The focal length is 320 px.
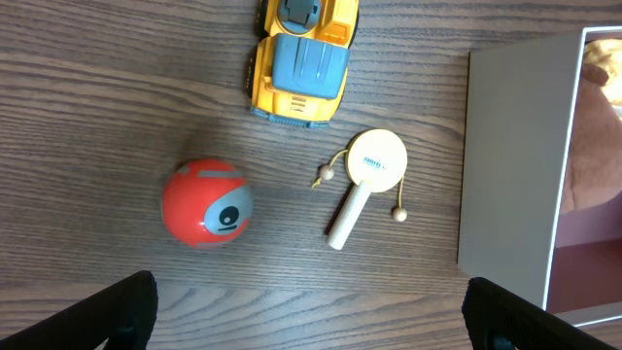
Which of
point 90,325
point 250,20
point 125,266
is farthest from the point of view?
point 125,266

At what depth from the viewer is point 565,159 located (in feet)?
0.59

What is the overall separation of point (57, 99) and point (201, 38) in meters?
0.10

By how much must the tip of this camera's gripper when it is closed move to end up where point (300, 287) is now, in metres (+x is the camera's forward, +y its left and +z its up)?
(0.178, 0.009, -0.062)

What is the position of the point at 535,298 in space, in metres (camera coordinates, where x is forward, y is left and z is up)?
(0.206, -0.147, -0.081)

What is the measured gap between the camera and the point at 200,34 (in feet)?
0.70

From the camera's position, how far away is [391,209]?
0.27 metres

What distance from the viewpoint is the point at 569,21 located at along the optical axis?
0.855 ft

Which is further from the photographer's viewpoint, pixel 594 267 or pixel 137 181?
pixel 594 267

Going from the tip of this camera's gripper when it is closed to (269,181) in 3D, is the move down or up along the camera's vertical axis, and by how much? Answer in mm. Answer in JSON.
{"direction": "up", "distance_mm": 30}

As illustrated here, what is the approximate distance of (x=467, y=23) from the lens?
24.6cm

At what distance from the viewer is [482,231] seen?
0.26m

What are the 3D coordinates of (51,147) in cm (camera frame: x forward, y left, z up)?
(21.3, 17.9, 2.0)

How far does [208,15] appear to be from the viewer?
212mm

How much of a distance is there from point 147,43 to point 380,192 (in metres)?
0.20

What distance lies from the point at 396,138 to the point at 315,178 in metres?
0.07

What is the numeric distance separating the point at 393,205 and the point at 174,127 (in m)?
0.18

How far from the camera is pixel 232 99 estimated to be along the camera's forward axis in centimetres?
22.8

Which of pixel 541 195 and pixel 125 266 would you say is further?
pixel 125 266

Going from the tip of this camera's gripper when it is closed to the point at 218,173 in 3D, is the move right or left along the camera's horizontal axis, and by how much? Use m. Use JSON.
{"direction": "left", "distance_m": 0.057}

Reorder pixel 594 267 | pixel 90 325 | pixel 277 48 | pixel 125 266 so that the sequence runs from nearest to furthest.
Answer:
pixel 90 325
pixel 277 48
pixel 125 266
pixel 594 267

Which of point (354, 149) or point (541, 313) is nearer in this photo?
point (541, 313)

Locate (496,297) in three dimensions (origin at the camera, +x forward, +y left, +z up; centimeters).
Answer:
(8.0, -4.7, -3.1)

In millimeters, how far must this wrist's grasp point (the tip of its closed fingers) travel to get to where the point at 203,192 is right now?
113

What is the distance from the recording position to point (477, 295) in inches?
3.47

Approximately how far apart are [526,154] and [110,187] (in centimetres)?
28.7

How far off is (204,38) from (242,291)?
197 mm
